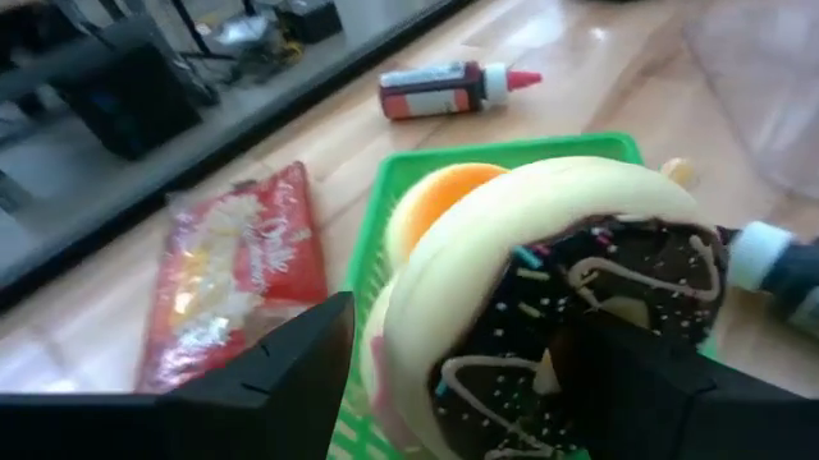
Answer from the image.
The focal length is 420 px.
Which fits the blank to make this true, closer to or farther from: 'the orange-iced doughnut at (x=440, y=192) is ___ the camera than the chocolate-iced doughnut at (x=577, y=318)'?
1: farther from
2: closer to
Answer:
1
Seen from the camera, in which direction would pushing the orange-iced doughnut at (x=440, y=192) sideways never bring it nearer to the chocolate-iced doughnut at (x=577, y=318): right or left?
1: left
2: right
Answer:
1
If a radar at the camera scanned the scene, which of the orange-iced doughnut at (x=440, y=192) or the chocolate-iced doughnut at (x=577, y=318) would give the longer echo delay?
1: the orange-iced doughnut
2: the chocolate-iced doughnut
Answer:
1
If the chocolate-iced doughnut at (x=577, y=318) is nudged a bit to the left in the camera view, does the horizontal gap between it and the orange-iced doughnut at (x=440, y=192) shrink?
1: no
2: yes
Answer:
2
